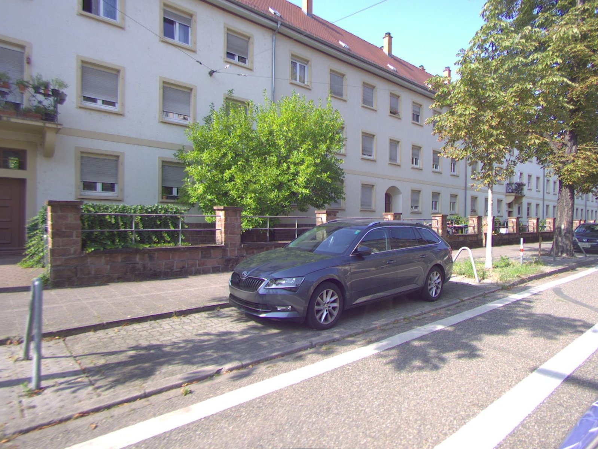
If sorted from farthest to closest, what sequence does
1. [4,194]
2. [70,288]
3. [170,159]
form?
[170,159], [4,194], [70,288]

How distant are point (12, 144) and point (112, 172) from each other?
113 inches

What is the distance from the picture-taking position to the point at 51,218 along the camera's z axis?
276 inches

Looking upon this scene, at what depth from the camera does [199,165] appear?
13050 millimetres

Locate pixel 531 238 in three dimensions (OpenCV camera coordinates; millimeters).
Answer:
(14821, 839, 23362)

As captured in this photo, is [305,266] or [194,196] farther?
[194,196]

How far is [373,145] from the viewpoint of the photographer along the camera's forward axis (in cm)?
2277

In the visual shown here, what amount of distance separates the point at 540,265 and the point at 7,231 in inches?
654

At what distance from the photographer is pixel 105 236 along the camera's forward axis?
8133mm

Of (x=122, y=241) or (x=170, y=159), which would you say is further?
(x=170, y=159)

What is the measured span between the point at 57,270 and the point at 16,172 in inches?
257

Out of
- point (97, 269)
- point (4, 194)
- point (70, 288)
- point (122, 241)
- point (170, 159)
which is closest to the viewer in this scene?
point (70, 288)

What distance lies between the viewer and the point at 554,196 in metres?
45.1

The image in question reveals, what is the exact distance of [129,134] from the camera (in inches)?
537

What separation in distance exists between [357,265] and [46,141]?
1083 cm

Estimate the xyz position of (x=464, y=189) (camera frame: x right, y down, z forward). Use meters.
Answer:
(13.61, -2.73, 30.14)

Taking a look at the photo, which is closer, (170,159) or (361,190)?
(170,159)

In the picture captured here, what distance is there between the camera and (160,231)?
899 centimetres

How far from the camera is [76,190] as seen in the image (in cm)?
1262

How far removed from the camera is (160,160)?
1436cm

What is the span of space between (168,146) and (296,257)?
10.9 m

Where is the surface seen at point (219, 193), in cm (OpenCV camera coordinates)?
(-295, -111, 1383)

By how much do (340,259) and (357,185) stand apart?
54.9 ft
